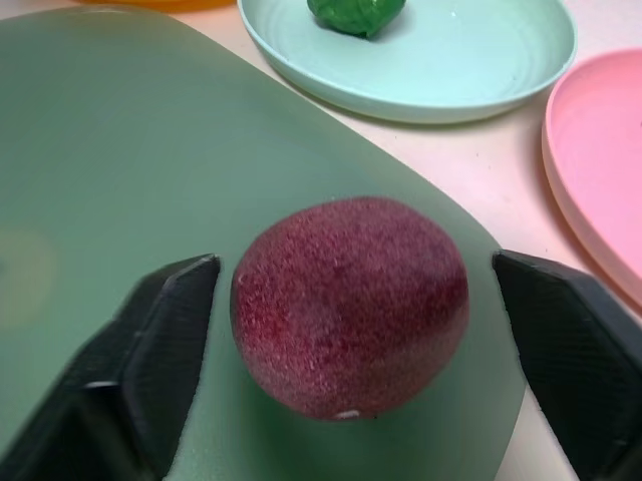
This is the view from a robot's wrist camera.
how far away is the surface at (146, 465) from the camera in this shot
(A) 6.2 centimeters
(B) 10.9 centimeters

(A) 6.2 centimeters

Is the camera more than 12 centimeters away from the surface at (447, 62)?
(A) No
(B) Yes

(B) Yes

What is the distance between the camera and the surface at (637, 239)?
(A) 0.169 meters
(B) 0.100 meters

(A) 0.169 meters

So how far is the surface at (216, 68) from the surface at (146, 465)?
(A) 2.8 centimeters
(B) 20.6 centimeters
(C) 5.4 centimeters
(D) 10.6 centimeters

(B) 20.6 centimeters

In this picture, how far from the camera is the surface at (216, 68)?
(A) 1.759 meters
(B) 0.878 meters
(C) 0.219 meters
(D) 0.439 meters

(C) 0.219 meters

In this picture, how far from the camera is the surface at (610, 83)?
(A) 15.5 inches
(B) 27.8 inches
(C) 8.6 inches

(C) 8.6 inches

